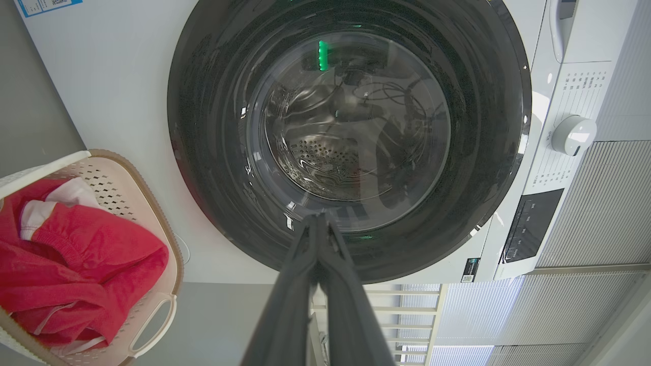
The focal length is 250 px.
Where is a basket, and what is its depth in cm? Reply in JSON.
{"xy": [123, 193], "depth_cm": 38.2}
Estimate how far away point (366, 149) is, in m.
0.371
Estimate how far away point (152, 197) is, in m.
0.398
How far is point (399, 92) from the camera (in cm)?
33.0
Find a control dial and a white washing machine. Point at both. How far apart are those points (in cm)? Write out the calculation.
Control dial: pixel (575, 133), depth: about 30.8 cm
White washing machine: pixel (392, 113), depth: about 34.4 cm
Offset in the image plane: about 23.4 cm
Depth offset = 34.4 - 30.8 = 3.6 cm
Distance = sqrt(offset in the image plane^2 + depth offset^2) = sqrt(23.4^2 + 3.6^2) = 23.7 cm
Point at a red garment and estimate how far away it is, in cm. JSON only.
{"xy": [102, 276], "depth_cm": 35.7}
